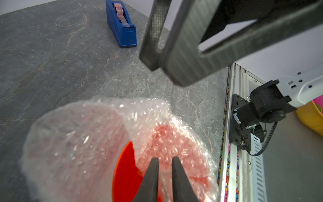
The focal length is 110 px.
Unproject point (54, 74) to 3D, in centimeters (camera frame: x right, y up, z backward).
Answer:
(-26.4, 5.7, -27.8)

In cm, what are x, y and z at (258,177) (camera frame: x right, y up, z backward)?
(26.4, -20.0, -30.9)

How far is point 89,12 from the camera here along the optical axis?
43.5 cm

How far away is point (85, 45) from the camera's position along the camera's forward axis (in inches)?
13.77

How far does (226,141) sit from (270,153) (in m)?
0.170

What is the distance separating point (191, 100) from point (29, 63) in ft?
1.438

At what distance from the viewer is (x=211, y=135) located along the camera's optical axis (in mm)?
330

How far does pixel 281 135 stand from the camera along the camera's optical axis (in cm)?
41.8

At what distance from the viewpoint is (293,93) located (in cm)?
23.7

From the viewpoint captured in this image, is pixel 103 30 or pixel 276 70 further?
pixel 276 70

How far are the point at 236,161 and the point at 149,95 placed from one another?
0.299m

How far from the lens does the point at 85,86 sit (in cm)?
28.7

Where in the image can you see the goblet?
(124, 167)

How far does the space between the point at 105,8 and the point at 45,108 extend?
1.466ft

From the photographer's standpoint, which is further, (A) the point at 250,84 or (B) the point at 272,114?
(A) the point at 250,84

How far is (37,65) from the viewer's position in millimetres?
277

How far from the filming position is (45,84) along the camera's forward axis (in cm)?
26.1

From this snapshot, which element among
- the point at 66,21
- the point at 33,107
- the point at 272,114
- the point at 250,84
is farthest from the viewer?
the point at 250,84
